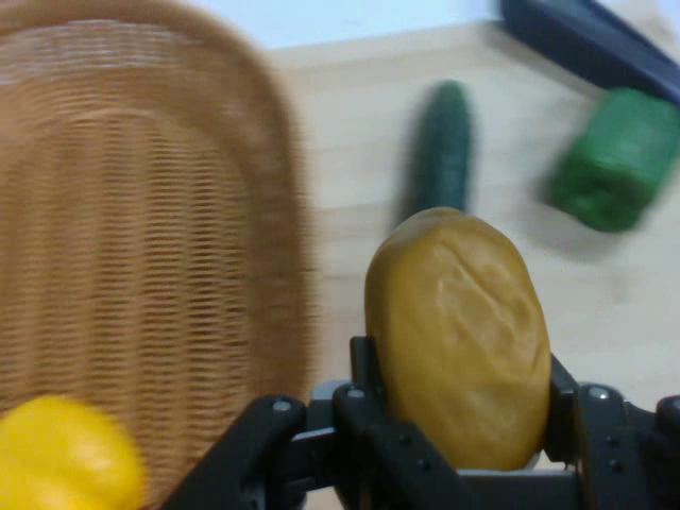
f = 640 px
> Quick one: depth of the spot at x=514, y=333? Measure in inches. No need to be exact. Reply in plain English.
I'd say 6 inches.
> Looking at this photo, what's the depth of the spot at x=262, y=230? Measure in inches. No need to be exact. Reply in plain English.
Somewhere near 16 inches.
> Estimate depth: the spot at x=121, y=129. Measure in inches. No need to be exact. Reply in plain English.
That's 17 inches.
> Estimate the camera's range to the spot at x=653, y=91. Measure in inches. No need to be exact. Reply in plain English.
17 inches.
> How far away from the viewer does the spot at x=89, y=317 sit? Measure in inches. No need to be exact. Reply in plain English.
Around 15 inches.
